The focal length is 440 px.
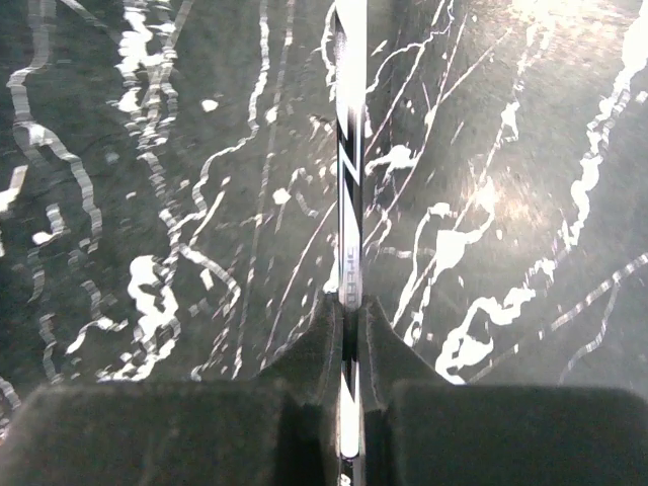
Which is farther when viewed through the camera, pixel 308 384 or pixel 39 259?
pixel 39 259

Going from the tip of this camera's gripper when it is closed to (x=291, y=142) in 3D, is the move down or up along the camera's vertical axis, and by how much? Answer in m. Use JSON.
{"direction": "up", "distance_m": 0.065}

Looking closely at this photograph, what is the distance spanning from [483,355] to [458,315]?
0.029 metres

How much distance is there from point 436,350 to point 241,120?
0.148 metres

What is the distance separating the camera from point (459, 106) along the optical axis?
169mm

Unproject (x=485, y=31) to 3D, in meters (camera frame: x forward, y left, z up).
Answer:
(0.155, -0.059, 0.077)

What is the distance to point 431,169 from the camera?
0.182 m

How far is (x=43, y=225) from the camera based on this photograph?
0.238m

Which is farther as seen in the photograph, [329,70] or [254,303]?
[254,303]

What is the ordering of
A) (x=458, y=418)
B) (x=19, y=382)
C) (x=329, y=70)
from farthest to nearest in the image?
1. (x=19, y=382)
2. (x=329, y=70)
3. (x=458, y=418)

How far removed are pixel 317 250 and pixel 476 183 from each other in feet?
0.260

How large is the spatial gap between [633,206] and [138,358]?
0.900 ft

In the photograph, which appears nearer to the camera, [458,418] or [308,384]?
[458,418]

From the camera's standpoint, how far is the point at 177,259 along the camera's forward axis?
0.757ft

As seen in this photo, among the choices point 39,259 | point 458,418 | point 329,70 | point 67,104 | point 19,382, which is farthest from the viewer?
point 19,382

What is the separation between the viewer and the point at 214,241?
22.1 centimetres

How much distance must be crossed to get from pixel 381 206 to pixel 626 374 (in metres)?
0.153

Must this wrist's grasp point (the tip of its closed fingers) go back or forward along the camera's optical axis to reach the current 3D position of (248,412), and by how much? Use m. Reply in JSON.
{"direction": "back", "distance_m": 0.116}

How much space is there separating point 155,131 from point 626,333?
0.784 feet

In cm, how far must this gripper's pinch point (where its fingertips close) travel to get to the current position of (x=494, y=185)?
8.3

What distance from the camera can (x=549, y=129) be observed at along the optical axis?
165mm

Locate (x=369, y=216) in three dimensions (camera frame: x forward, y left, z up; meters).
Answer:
(0.198, -0.021, 0.012)

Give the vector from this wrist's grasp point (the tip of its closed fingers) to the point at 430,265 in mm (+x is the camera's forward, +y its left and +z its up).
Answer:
(55, -40, 11)

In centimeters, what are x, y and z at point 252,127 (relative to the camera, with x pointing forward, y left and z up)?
(19.0, 3.0, 4.9)

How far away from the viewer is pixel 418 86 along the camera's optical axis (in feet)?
0.553

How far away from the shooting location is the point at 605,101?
0.514ft

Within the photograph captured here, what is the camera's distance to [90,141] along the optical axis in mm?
209
